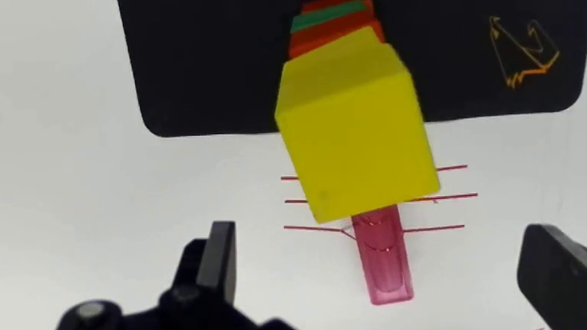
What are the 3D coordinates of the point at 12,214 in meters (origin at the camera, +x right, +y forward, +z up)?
(-0.277, 0.504, -0.049)

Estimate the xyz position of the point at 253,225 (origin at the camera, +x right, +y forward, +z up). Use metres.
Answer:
(-0.039, 0.502, -0.058)

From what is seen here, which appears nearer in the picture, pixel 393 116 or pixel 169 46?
pixel 393 116

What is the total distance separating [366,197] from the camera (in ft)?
0.653

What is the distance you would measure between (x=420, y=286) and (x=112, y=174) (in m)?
0.321

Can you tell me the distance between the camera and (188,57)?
43.5 centimetres

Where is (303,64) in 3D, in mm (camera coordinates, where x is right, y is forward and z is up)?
(5, 250, 48)

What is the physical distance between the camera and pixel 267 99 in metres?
0.448

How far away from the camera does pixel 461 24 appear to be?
0.419m

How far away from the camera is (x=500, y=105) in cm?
44.8

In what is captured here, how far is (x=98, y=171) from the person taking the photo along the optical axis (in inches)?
18.99

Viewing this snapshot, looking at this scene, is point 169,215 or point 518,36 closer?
point 518,36

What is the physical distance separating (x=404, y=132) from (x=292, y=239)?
33.5cm

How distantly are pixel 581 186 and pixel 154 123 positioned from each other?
38.5 cm

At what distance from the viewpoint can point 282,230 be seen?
0.504m

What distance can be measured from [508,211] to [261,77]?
259 mm

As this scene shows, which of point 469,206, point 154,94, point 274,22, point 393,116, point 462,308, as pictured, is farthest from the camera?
point 462,308

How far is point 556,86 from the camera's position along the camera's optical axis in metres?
0.441

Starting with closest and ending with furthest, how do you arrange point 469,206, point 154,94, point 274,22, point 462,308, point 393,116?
point 393,116 → point 274,22 → point 154,94 → point 469,206 → point 462,308

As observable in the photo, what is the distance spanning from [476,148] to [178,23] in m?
0.277

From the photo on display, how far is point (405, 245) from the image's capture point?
0.505 meters

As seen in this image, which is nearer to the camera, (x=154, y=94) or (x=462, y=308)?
(x=154, y=94)

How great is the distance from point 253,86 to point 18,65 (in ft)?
0.667
